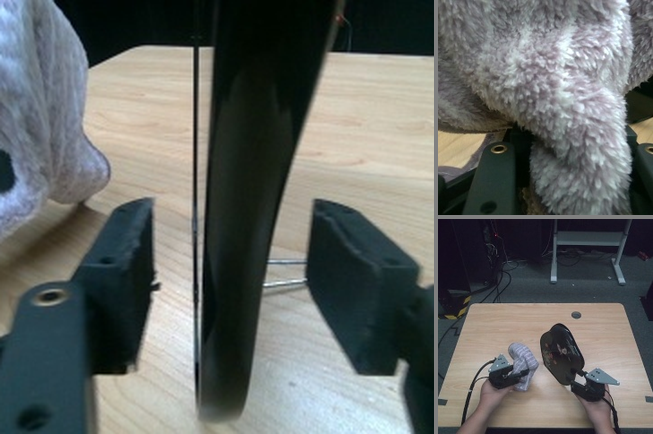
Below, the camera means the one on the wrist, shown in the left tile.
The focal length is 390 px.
how far away is pixel <416, 53> from the plate @ <243, 181>
Round it.
Answer:
168 centimeters.
How far apart, point to point, are pixel <123, 131> and pixel <76, 357>? Round it.
Answer:
37 centimeters.
Pixel <29, 181> is how far from pixel <359, 80>? Round it.
Answer:
35 centimeters.
From the camera's point of view, is the plate @ <243, 181> or pixel <359, 80> farther away?
Answer:
Pixel <359, 80>.
Please report the distance between the lens and pixel <355, 147>. Round it.
Answer:
32 centimeters.
Compare pixel <29, 181> with pixel <123, 131>: which one is closer to the camera?
Answer:
Pixel <29, 181>.
For this photo, is pixel <76, 357> or pixel <416, 53> closer to the camera?
Answer:
Pixel <76, 357>.
Please tell me the depth of pixel <104, 261> as seen from the camera. Round it.
Answer:
8 centimeters.
